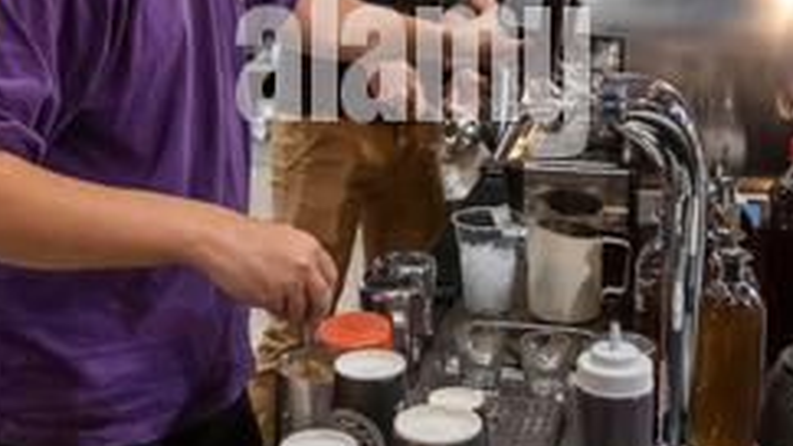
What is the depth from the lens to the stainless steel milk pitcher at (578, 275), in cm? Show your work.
Opposite edges: (525, 251), (630, 251)
True size across the view ≈ 14.4 cm
Apparent size = 630 - 525 = 105 px
Focal length ≈ 1380 px
Distance from the camera = focal length · true size / apparent size = 1380 · 14.4 / 105 = 189.3 cm
